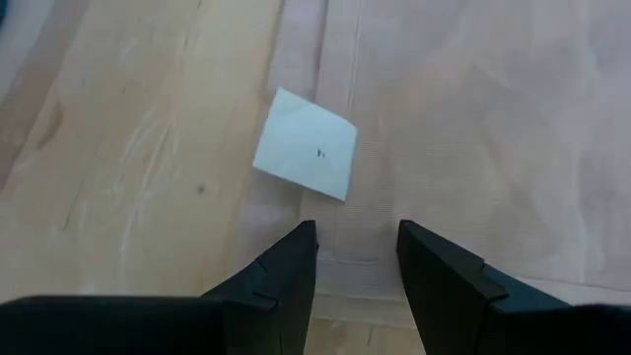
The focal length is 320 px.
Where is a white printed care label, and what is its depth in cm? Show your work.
Pixel: (306, 149)
Opposite edges: (264, 127), (351, 159)
Size in the image = sqrt((351 - 264)^2 + (159 - 127)^2) = 93 px
Physical size: about 3.4 cm
Depth = focal length * physical size / size in the image = 320 * 3.4 / 93 = 11.7 cm
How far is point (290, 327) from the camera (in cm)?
6.8
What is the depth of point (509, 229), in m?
0.120
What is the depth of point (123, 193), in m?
0.113
